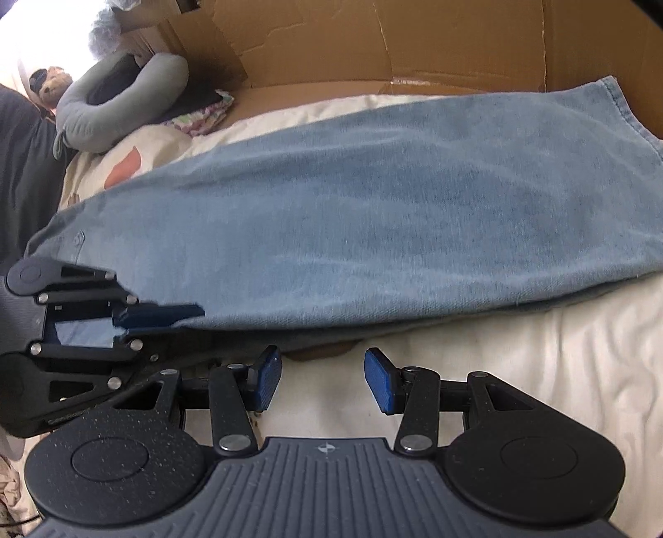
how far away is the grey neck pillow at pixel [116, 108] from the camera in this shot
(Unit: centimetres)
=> 39cm.
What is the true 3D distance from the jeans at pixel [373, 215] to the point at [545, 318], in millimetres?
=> 143mm.
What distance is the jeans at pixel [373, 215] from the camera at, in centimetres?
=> 23cm.
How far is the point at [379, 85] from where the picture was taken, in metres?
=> 0.38m.
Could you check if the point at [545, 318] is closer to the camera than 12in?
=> Yep.
